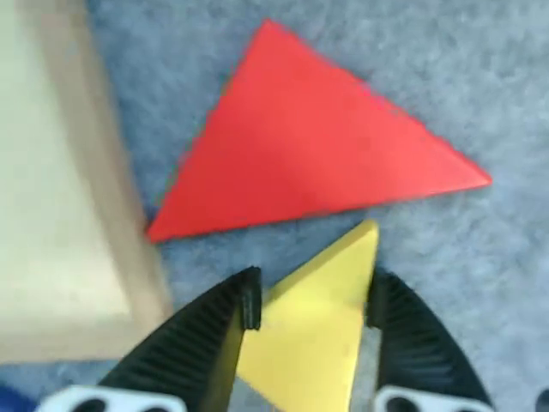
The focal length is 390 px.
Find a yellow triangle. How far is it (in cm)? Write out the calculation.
Pixel: (313, 336)
Edge pixels: (267, 295), (362, 329)
Span in the image = √((362 − 267)² + (329 − 295)²) = 101 px
Physical span ≈ 3.2 cm
Depth = focal length × physical span / span in the image = 390 × 3.2 / 101 = 12.4 cm
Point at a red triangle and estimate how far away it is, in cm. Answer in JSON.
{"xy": [309, 164], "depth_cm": 9.9}
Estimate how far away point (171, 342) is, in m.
0.089
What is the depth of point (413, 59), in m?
0.096
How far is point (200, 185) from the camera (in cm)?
10.3
